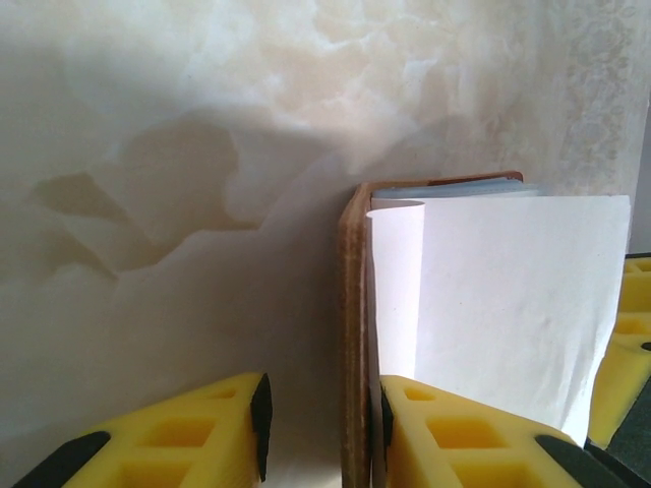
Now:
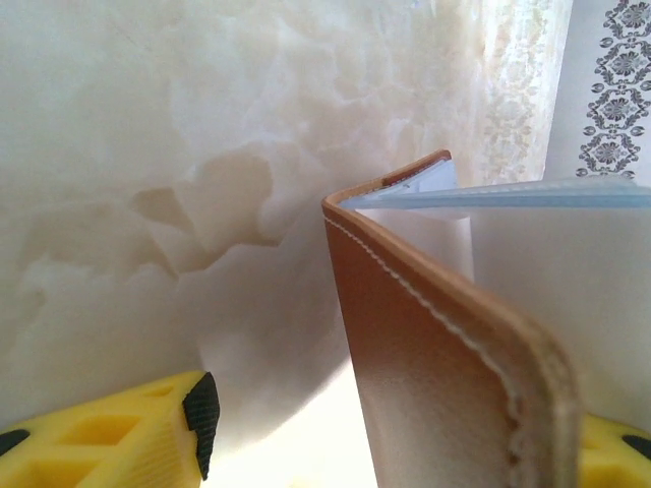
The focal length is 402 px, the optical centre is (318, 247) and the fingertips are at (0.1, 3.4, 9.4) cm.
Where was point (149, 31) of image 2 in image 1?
out of view
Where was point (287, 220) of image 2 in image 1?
[267, 196]
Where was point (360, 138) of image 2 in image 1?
[363, 90]
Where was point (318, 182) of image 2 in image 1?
[307, 148]
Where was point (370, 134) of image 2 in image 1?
[378, 83]
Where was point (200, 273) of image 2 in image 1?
[149, 270]
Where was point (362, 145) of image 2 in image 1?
[367, 98]
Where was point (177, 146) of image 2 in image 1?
[86, 122]
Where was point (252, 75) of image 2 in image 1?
[186, 23]
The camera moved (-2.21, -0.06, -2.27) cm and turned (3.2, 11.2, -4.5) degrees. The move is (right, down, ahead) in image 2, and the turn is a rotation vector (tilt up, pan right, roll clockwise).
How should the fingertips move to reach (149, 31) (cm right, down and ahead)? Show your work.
Match in image 1: out of view, so can't triangulate
Depth: about 7.5 cm
Right of the camera = (x - centre x) * depth / focal length = (149 - 318) * 7.5 / 402 = -3.2 cm
Down from the camera = (y - centre y) * depth / focal length = (31 - 247) * 7.5 / 402 = -4.0 cm
From the fingertips = (right, down, depth) - fingertips = (-3.2, -4.0, 7.5) - (0.1, 3.4, 9.4) = (-3.3, -7.4, -1.9) cm
Is that point where the fingertips would close? no
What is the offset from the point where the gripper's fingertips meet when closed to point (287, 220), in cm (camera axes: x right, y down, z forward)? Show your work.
Match in image 1: (267, 196)
Lens distortion: small
With the camera's turn undone = (267, 196) rotated by (-3.2, -11.2, 4.5) degrees = (188, 210)
Shift in x = 188 - 287 = -99 px
Pixels from centre = 188 - 318 = -130 px
Depth = (focal length * move right - pixels from centre * move ahead) / shift = (402 * (-2.21) - (-130) * (-2.27)) / (-99) = (-888.42 - 295.1) / (-99) = -1183.52 / (-99) = 12.0 cm
Right of the camera = (x - centre x) * depth / focal length = (287 - 318) * 12.0 / 402 = -0.9 cm
Down from the camera = (y - centre y) * depth / focal length = (220 - 247) * 12.0 / 402 = -0.8 cm
From the fingertips = (right, down, depth) - fingertips = (-0.9, -0.8, 12.0) - (0.1, 3.4, 9.4) = (-1.0, -4.2, 2.6) cm
Is that point where the fingertips would close? no
